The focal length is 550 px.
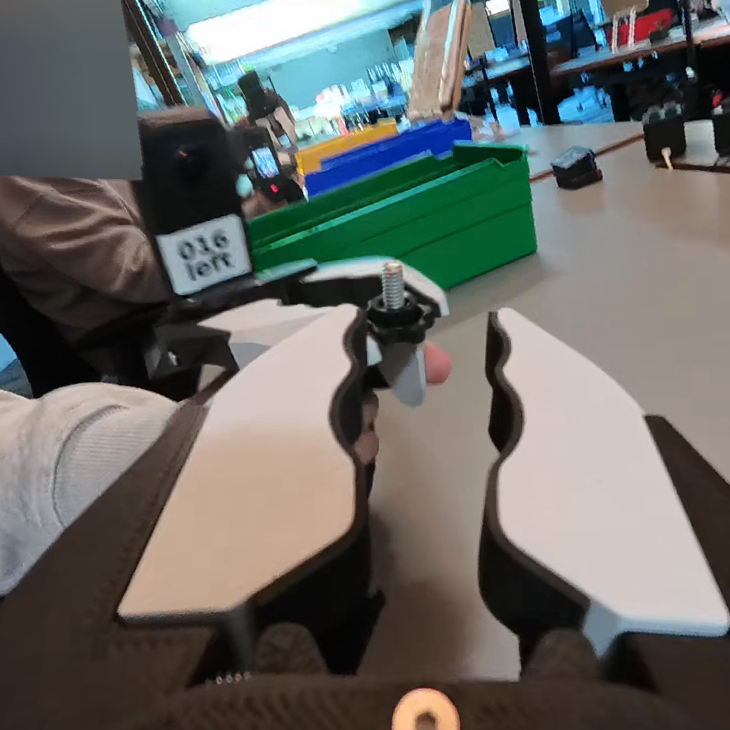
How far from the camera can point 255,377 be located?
10.5cm

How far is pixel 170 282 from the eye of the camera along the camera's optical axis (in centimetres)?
27.7

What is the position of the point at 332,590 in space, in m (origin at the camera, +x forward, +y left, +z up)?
(0.073, 0.003, -0.029)

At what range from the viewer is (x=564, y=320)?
1.295ft

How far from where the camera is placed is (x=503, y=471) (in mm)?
82

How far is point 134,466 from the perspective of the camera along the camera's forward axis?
8.7 centimetres

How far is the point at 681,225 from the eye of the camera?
18.18 inches

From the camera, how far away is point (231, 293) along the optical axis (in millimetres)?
245

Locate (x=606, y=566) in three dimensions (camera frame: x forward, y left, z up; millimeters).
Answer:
(67, -31, -25)

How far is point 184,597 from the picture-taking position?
0.227 ft

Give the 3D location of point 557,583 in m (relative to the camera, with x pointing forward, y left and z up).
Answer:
(0.066, -0.024, -0.027)

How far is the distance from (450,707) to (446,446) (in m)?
0.269

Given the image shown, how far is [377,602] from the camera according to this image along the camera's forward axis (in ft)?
0.799
